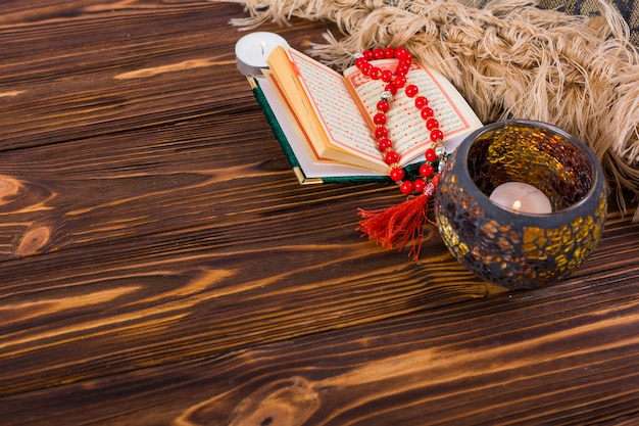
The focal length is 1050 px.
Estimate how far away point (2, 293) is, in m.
0.654
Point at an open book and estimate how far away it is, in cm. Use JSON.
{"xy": [347, 114], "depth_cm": 74.3}
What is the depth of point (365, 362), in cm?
62.9
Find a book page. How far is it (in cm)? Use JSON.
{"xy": [409, 113], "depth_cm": 75.5}
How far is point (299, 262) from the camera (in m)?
0.676
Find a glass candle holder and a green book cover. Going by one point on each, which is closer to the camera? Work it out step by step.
Glass candle holder: pixel (512, 228), depth ≈ 59.4 cm
Green book cover: pixel (300, 145), depth ≈ 72.9 cm
Compare the depths: 59.4 < 72.9
Answer: glass candle holder
